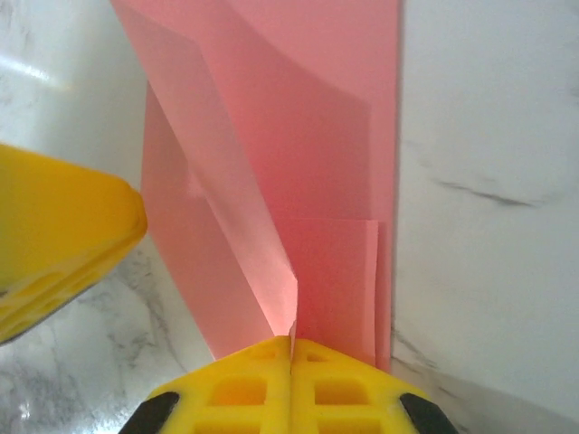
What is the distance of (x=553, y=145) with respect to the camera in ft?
0.22

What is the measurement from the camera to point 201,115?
0.12 metres

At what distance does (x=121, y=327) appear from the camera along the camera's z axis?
143mm

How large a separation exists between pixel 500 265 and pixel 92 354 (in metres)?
0.16

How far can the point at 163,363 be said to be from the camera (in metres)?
0.13

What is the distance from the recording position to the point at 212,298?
0.11m

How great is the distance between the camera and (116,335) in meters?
0.14

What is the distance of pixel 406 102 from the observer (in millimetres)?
81

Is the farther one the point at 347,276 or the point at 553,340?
the point at 347,276

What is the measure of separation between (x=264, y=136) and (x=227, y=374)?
0.06m

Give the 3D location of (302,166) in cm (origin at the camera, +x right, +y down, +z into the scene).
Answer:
(0.4, -1.4, 9.6)

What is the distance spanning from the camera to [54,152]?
178 mm

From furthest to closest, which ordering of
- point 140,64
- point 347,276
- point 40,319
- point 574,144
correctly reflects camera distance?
point 140,64 → point 40,319 → point 347,276 → point 574,144

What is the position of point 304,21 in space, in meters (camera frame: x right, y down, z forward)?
(0.004, -0.054, 0.096)

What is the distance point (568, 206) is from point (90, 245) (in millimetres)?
102

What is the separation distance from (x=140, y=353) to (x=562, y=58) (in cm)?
15.2

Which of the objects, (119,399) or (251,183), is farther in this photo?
(119,399)

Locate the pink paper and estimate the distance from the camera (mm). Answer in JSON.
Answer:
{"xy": [317, 136], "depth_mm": 93}
